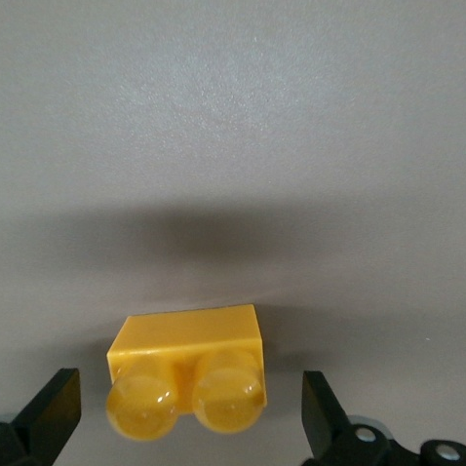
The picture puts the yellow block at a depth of 0.150 meters.
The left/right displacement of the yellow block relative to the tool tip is 0.002 meters to the right.
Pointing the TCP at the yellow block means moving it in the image up.
